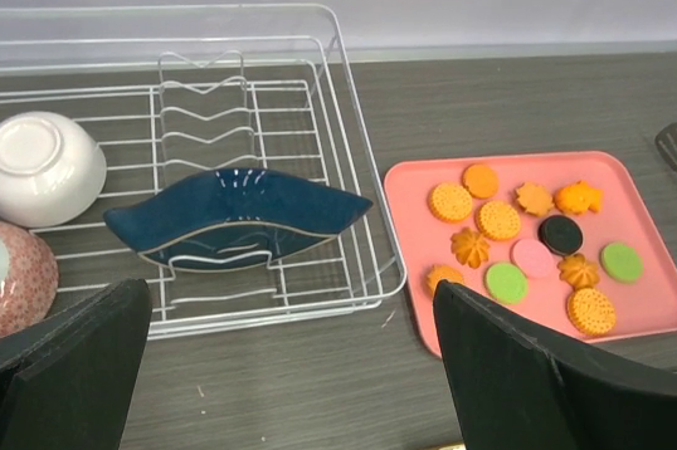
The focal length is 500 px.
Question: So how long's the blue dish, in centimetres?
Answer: 20.6

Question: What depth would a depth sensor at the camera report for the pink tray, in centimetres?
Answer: 51.8

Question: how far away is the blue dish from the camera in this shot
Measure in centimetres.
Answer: 35.5

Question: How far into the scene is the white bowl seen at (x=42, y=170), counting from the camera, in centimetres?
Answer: 41.3

